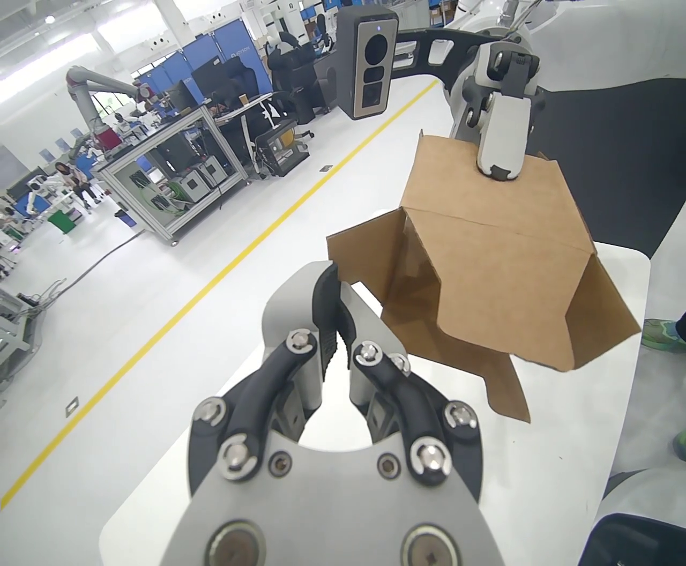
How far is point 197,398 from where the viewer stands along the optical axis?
4.683ft

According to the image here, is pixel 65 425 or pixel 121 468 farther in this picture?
pixel 65 425

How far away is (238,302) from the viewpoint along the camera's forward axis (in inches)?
71.37

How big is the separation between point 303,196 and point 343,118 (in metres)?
2.009

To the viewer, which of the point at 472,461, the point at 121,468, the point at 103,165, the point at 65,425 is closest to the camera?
the point at 472,461

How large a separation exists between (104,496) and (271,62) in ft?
15.203

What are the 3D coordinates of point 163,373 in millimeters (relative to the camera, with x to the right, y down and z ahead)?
(-1130, 570, 1641)

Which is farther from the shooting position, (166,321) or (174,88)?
(174,88)

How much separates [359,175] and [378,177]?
21.5 cm

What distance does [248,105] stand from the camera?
8.419 ft

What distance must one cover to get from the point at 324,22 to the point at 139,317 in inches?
194.94

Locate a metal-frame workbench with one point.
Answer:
(162,176)

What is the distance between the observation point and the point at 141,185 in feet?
8.199

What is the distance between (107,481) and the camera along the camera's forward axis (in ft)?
4.227

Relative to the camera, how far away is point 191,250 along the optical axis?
258.1cm

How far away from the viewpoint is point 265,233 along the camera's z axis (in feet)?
7.464

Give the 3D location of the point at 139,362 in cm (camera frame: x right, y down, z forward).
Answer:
(-141.5, 54.8, 178.9)

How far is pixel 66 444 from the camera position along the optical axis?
1.556 meters
